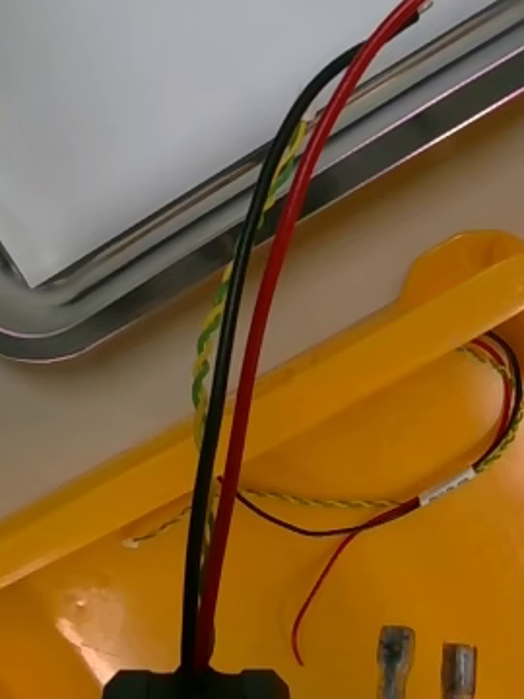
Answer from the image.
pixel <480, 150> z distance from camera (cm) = 26.9
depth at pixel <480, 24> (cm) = 24.9
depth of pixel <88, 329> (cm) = 25.3
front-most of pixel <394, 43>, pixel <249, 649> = pixel <394, 43>
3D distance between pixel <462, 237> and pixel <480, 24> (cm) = 7.0
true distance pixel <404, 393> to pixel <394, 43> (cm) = 12.5
